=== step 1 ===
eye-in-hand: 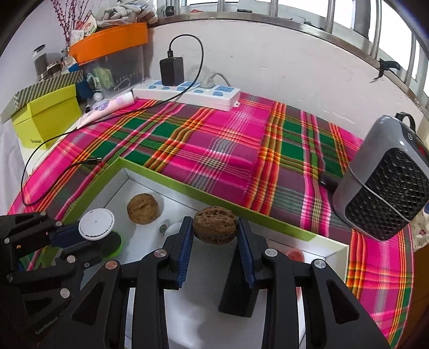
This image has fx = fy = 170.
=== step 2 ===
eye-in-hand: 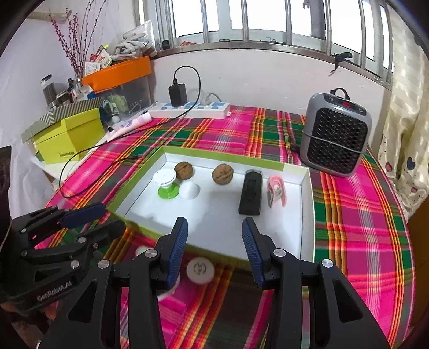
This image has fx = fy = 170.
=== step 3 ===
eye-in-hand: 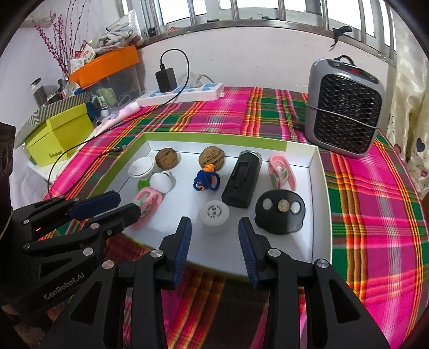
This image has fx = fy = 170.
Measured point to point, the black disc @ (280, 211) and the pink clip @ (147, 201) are 128 millimeters apart.
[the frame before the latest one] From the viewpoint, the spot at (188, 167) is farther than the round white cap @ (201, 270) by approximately 104 millimeters.
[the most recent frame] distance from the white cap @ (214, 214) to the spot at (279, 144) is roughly 107 millimeters
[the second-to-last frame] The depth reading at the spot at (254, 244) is 87 millimeters.
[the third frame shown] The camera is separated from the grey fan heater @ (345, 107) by 140 millimeters.
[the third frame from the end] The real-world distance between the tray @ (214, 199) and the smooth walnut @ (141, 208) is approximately 63 millimeters.
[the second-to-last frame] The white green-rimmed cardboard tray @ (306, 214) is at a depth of 177 millimeters.
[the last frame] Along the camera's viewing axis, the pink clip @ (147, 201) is 161 millimeters out.
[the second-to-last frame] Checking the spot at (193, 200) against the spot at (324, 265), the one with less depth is the spot at (324, 265).
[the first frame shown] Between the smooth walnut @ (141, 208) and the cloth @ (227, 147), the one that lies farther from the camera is the cloth.
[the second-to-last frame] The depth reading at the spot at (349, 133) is 175 millimeters.
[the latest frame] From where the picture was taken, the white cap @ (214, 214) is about 140 millimeters away.
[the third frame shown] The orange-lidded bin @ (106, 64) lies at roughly 327 millimeters from the camera.
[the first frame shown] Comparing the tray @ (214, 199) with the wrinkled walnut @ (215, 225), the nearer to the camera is the wrinkled walnut.
